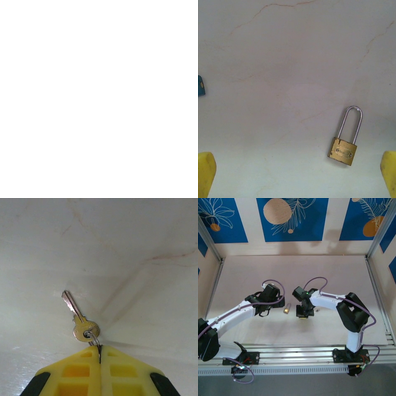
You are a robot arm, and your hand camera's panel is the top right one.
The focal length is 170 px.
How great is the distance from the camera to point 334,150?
201mm

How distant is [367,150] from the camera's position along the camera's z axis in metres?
0.216

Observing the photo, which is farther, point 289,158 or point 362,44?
point 362,44

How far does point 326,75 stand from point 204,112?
0.535 feet

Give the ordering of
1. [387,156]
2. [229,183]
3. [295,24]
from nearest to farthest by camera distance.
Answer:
[387,156] → [229,183] → [295,24]

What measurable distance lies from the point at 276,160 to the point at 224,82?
0.382ft

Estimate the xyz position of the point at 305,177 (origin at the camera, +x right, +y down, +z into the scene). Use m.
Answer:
(0.010, 0.096, 0.202)

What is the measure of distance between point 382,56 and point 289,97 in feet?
0.487

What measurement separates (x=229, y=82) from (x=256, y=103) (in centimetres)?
4.5

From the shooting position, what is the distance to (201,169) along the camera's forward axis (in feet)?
0.266

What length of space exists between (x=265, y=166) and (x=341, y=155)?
3.64 inches

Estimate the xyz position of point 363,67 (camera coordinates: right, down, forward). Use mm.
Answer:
(94, -44, 234)

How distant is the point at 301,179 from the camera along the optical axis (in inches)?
7.90

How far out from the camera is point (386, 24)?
249 millimetres

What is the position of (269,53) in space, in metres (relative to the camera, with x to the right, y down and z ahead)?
(-0.037, -0.060, 0.220)

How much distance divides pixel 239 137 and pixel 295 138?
0.223ft

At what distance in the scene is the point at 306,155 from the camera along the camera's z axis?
206 mm

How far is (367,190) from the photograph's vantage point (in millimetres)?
208

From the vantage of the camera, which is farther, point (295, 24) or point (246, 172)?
point (295, 24)

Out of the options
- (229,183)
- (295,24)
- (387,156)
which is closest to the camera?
(387,156)

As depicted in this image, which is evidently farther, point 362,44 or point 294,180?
point 362,44

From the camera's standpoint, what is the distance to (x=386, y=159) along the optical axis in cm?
8.9

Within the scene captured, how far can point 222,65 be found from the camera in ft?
0.690
